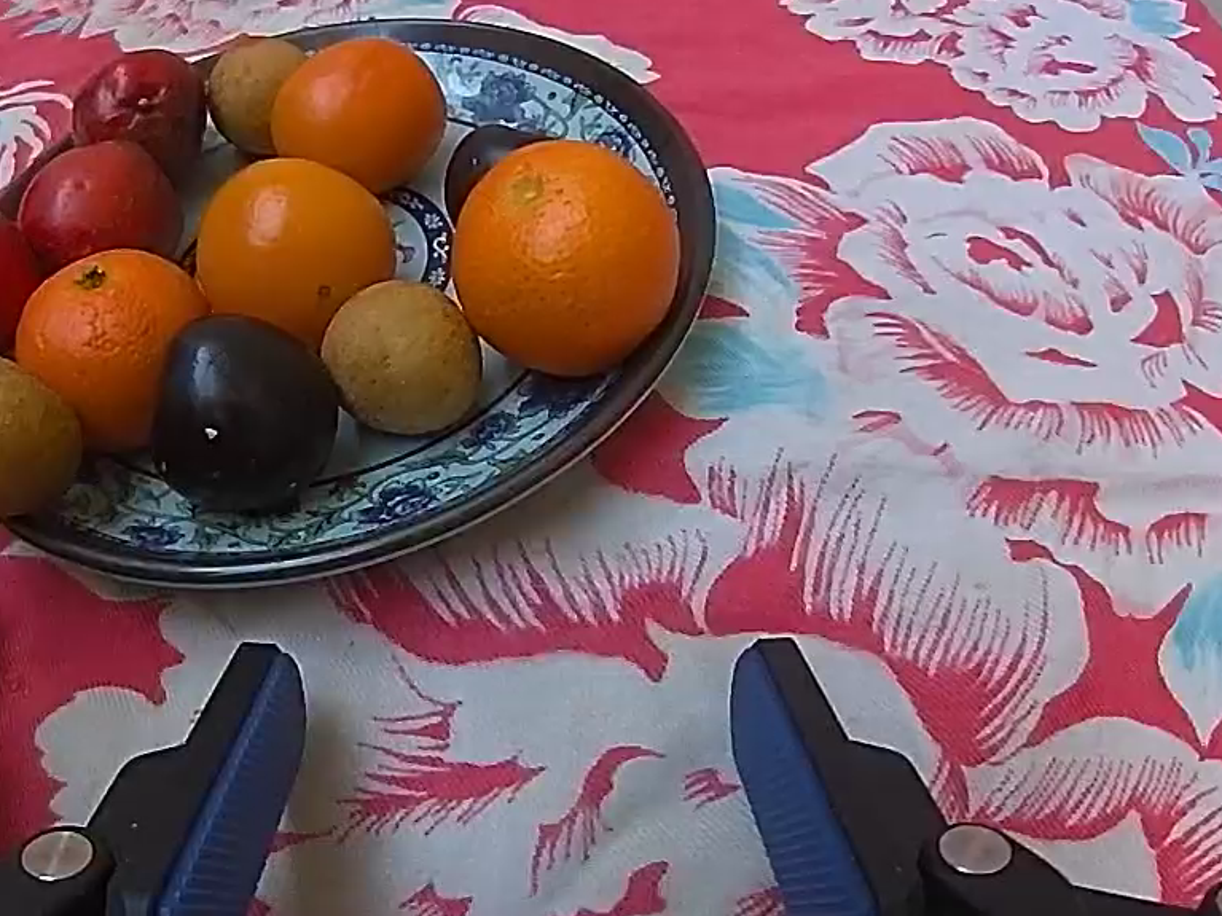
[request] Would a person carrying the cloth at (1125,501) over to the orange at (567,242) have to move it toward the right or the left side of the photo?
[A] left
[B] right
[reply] A
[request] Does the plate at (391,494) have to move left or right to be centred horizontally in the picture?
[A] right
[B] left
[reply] A
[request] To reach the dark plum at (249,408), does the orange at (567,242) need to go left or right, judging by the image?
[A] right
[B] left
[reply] B
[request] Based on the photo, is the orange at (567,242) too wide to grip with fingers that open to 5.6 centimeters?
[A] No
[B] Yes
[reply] A
